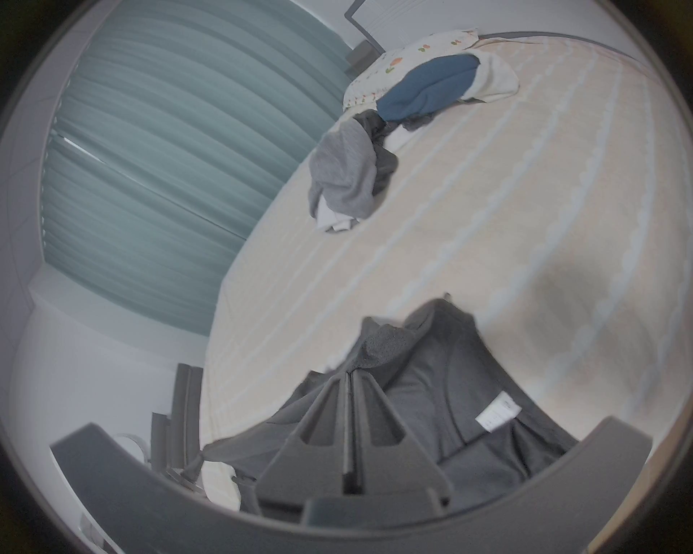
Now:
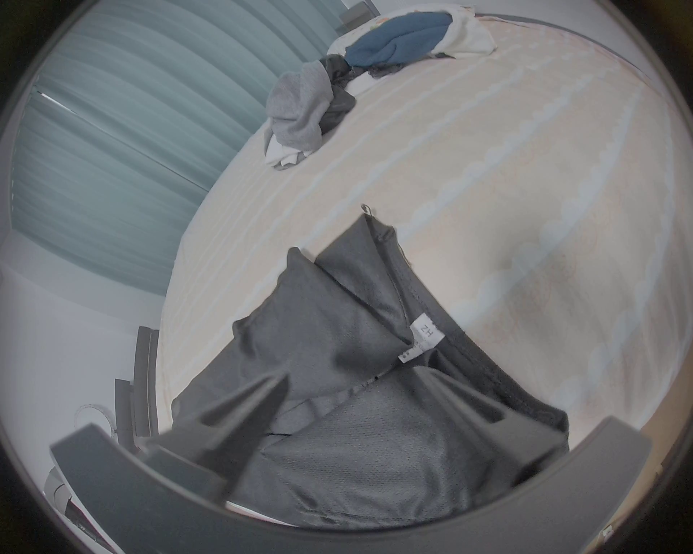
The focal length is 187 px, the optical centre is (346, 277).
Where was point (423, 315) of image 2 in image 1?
[503, 392]
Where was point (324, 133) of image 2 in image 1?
[374, 198]
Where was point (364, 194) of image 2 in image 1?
[437, 276]
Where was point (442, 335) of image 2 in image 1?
[519, 408]
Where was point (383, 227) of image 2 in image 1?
[464, 315]
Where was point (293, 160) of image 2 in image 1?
[347, 226]
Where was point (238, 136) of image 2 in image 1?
[270, 185]
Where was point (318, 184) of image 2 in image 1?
[383, 258]
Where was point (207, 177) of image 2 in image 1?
[244, 225]
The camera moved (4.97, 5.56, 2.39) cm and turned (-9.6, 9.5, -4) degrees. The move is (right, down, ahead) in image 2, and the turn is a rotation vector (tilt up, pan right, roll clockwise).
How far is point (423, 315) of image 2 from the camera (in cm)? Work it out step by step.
In image 1: (503, 392)
Lens distortion: too large to triangulate
Estimated depth ≈ 11.6 cm
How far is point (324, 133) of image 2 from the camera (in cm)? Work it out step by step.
In image 1: (374, 198)
Lens distortion: too large to triangulate
Estimated depth ≈ 28.7 cm
